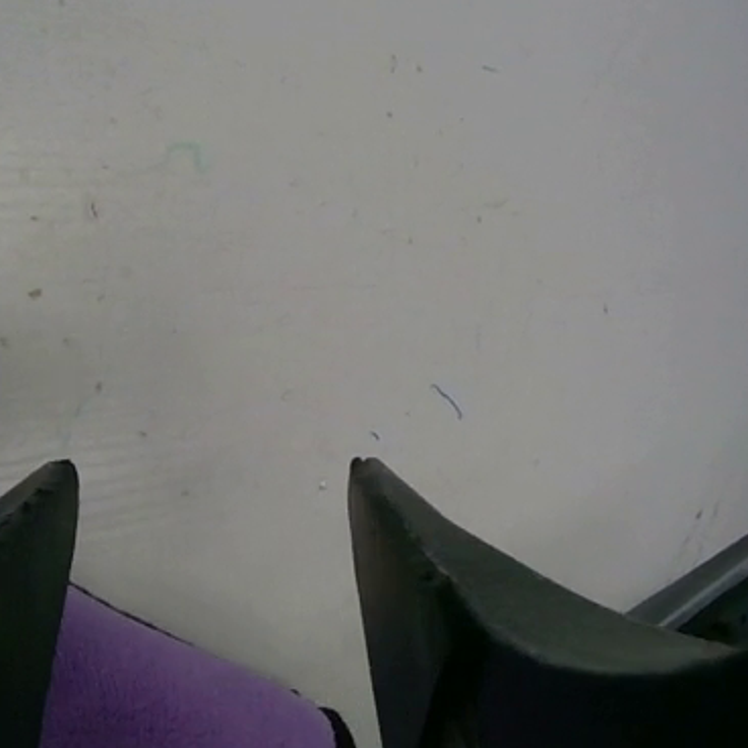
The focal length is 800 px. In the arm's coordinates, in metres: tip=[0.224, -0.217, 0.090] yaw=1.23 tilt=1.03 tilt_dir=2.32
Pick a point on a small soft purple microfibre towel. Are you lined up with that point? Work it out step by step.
Small soft purple microfibre towel: at (161, 730)
Going straight down, the gripper lands at: (39, 436)
Offset right in the image ≈ 0.013 m
Offset up in the image ≈ -0.066 m
Image right, in the arm's axes = (cos(yaw), sin(yaw)) = (cos(1.23), sin(1.23)) = (0.334, 0.942)
Image up, in the arm's axes = (-sin(yaw), cos(yaw)) = (-0.942, 0.334)
Move = offset right × image right + offset up × image up = 0.013 × (0.334, 0.942) + (-0.066) × (-0.942, 0.334) = (0.067, -0.010) m
New position = tip + move = (0.224, -0.217) + (0.067, -0.010) = (0.291, -0.227) m
Distance to move = √(0.067² + (-0.010)²) = 0.068 m
Lined up (within 0.02 m)? 0.068 ≥ 0.02, so no
